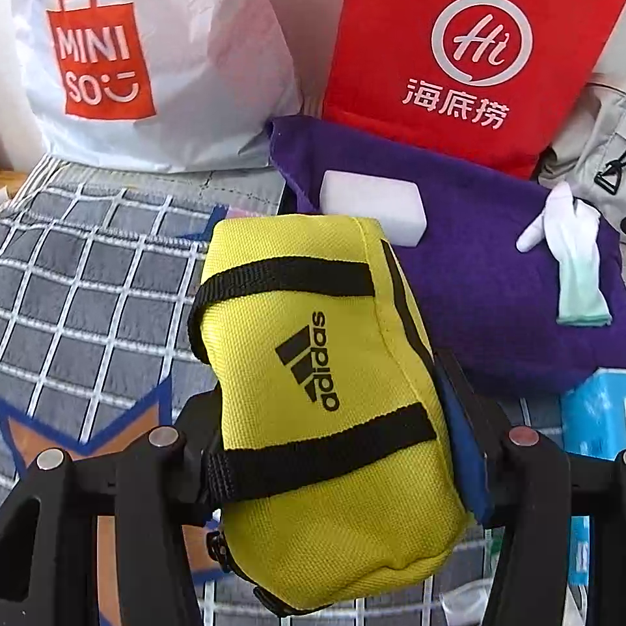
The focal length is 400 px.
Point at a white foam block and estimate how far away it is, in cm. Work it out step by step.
Position in the image: (350, 194)
Opposite edges: (320, 201), (425, 216)
Span in pixels = sqrt((425 - 320)**2 + (216 - 201)**2) = 106 px
Real span ~ 8.4 cm
Distance = focal length * real span / span in pixels = 400 * 8.4 / 106 = 31.7 cm
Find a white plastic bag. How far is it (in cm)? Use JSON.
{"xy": [155, 59], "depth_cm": 20.8}
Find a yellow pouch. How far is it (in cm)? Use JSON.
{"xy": [332, 479], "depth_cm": 7.6}
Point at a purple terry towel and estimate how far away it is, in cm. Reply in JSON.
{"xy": [487, 300], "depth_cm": 31.4}
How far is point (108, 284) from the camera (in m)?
0.25
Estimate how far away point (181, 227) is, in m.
0.29
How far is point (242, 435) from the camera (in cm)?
7.7
